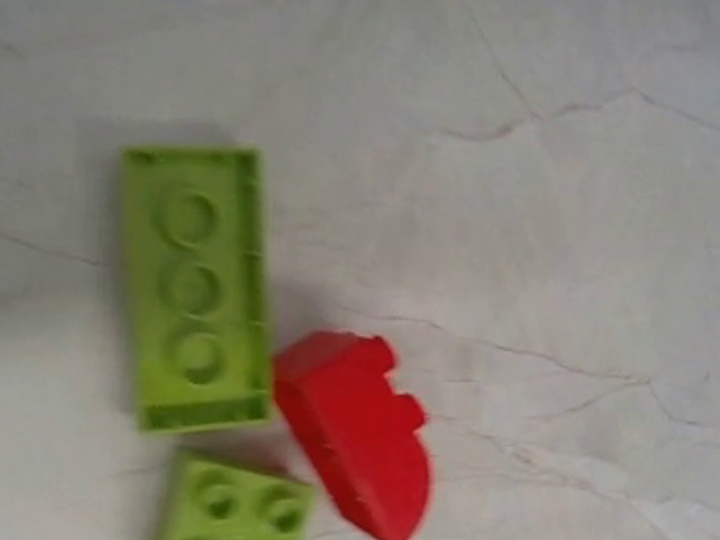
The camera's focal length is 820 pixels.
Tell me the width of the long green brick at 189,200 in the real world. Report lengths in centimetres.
3.0cm

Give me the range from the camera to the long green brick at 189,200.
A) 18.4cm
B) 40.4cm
A) 18.4cm

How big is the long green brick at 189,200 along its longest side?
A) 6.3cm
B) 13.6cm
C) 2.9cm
A) 6.3cm

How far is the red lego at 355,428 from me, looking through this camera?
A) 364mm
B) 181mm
B) 181mm

